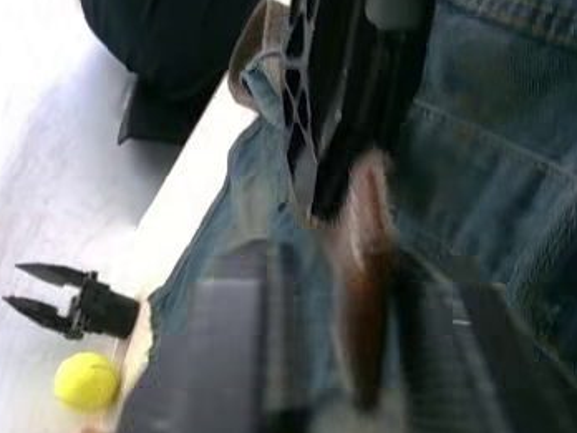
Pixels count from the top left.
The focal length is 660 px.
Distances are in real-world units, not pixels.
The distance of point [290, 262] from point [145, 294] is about 68 cm.
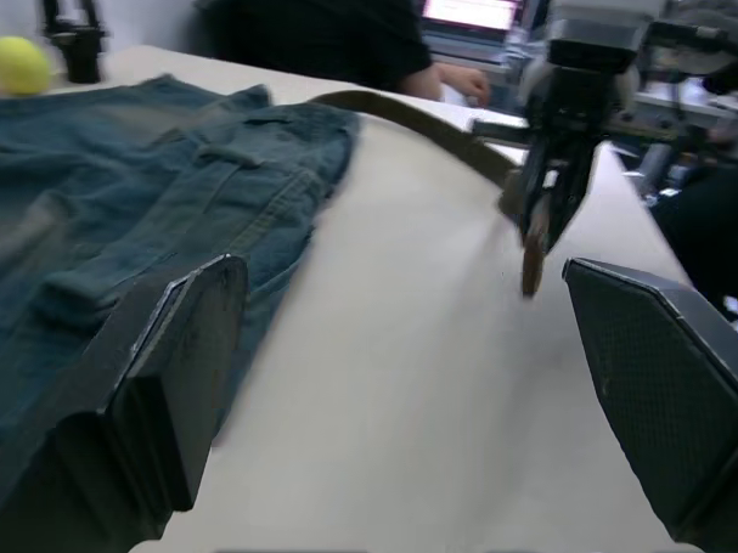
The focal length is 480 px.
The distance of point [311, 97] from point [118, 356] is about 62 cm.
